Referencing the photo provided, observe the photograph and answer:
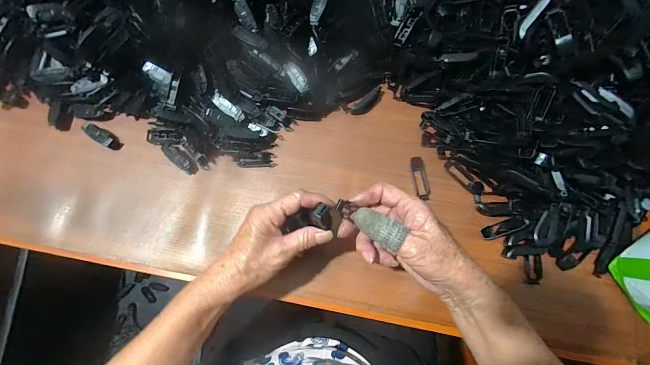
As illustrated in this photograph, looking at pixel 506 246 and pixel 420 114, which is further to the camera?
pixel 420 114

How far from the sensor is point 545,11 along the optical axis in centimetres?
32.3

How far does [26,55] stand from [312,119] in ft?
1.32

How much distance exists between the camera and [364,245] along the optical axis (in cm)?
27.7

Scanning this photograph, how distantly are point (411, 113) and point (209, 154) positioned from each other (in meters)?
0.29

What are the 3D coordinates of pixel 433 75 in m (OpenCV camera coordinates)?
(0.146, -0.144, 0.387)

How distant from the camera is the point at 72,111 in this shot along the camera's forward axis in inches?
15.91

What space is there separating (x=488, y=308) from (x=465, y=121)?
244 millimetres

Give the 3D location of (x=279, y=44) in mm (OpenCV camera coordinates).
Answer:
(-61, -185, 384)

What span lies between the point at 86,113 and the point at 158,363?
13.87 inches

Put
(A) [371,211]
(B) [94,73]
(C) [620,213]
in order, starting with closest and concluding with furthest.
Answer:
(A) [371,211] < (C) [620,213] < (B) [94,73]

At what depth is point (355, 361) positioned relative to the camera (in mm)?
389

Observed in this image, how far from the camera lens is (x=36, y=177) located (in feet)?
1.30

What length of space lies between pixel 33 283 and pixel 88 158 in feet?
1.58

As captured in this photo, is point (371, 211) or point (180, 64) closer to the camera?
point (371, 211)

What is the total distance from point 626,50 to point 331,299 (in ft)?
1.37

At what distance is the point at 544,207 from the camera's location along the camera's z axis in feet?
1.11

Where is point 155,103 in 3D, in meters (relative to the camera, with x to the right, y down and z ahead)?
(-0.235, -0.110, 0.398)

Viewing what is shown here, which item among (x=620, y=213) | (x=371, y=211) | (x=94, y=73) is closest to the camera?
(x=371, y=211)

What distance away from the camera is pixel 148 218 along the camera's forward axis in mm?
375

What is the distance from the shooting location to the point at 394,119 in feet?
1.35

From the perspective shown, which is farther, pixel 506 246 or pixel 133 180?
pixel 133 180

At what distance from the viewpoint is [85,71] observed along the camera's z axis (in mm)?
379
